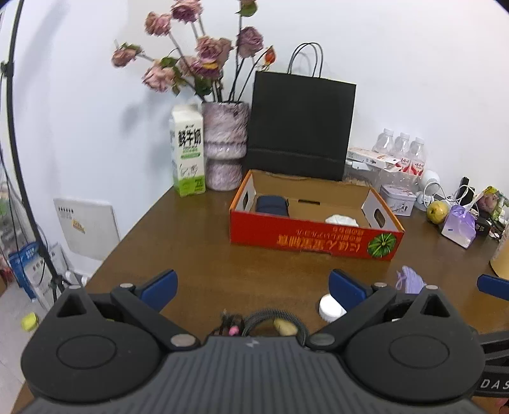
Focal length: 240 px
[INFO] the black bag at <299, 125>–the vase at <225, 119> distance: 7.1 in.
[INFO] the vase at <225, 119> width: 4.3 in.
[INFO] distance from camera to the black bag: 21.4 in.
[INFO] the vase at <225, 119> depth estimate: 21.3 in.
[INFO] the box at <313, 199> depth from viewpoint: 23.9 in.
